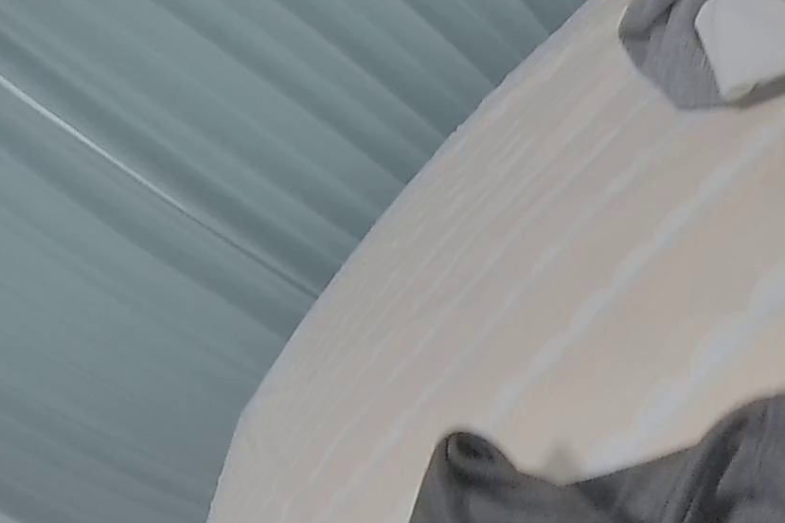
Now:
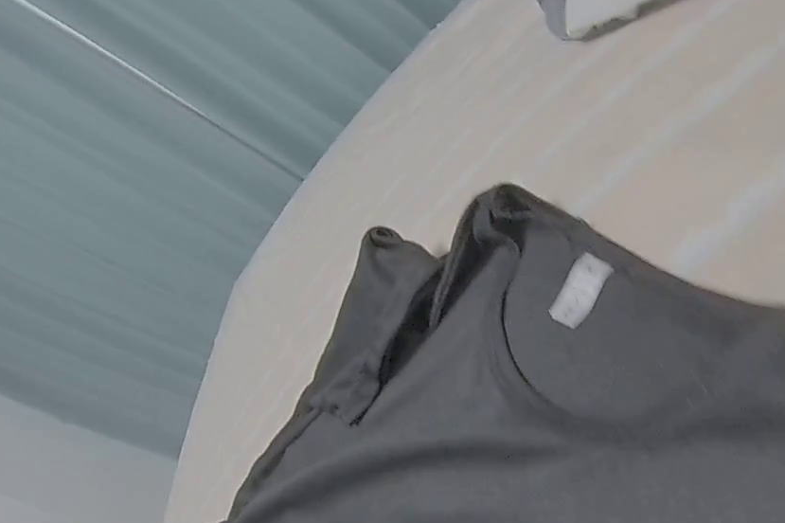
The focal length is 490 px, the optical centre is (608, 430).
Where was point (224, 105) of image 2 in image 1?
[228, 218]
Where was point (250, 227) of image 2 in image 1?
[258, 349]
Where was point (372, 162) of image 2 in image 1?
[399, 284]
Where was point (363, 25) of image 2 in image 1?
[374, 131]
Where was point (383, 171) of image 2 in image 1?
[416, 298]
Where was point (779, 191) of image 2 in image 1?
out of view
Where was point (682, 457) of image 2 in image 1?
out of view
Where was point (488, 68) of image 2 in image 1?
[559, 157]
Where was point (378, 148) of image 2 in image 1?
[404, 266]
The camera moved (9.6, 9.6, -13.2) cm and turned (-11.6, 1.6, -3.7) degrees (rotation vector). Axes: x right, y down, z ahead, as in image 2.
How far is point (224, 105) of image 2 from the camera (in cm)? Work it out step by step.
Match in image 1: (228, 218)
Lens distortion: too large to triangulate
Depth by eye ~ 103.5 cm
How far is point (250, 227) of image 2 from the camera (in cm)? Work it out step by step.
Match in image 1: (258, 349)
Lens distortion: too large to triangulate
Depth by eye ~ 135.2 cm
